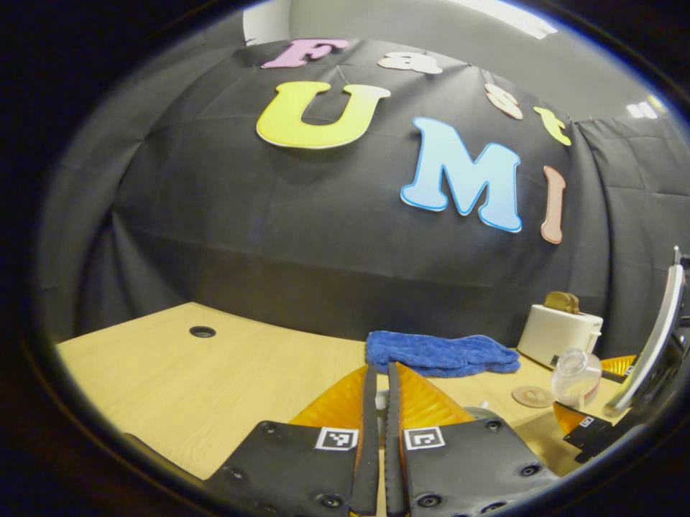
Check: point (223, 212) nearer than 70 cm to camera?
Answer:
yes
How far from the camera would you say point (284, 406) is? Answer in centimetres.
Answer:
It's 22.7 cm away.
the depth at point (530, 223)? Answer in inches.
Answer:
I'd estimate 20.0 in.
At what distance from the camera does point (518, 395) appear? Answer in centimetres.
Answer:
Approximately 24.4 cm.
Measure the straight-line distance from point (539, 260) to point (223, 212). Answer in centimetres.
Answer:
89.3 cm or so.
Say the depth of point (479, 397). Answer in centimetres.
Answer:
Its depth is about 26.7 cm.
